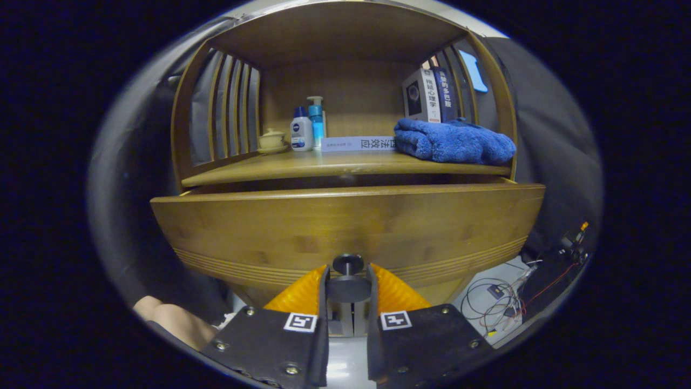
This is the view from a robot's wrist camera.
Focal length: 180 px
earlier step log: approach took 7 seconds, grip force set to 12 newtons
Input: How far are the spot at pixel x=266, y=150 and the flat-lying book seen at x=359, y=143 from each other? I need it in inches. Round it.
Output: 10in
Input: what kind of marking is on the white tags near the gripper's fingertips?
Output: they have black and white square patterns, like fiducial markers.
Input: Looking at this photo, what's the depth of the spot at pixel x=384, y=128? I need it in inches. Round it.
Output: 19in
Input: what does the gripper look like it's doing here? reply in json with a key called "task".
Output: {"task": "opening or closing a wooden drawer by its knob"}
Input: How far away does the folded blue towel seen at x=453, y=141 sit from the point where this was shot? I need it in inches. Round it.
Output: 7in
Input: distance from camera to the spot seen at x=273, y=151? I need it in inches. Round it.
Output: 16in
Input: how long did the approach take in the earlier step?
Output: the approach took 7 seconds.
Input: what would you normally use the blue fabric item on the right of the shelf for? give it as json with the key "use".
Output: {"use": "drying or wiping things"}
